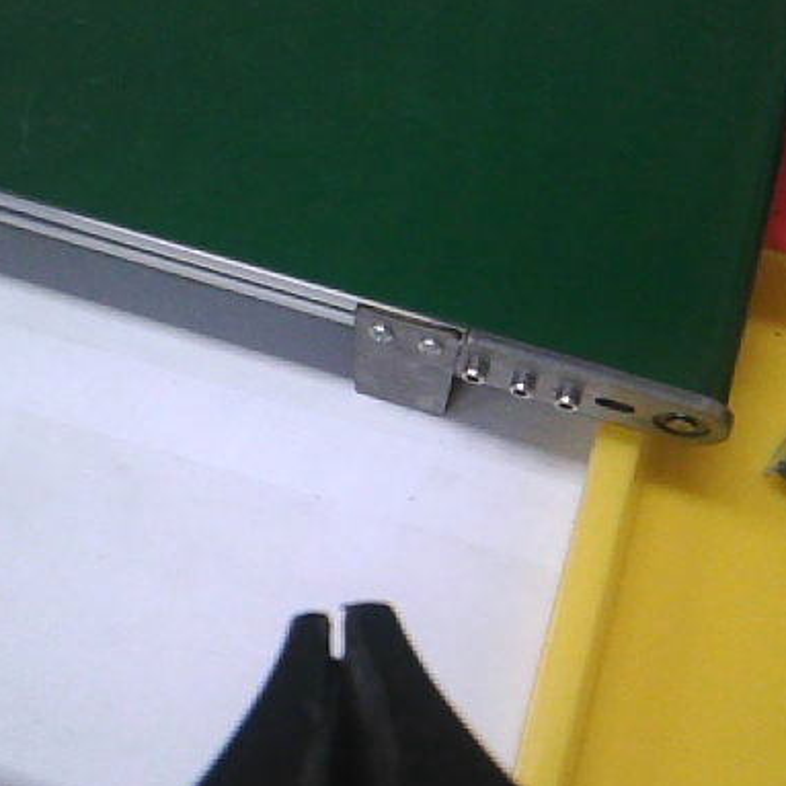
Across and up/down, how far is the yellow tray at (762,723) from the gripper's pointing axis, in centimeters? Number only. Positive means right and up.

13.2, -13.5

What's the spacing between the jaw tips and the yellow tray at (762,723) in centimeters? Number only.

25.5

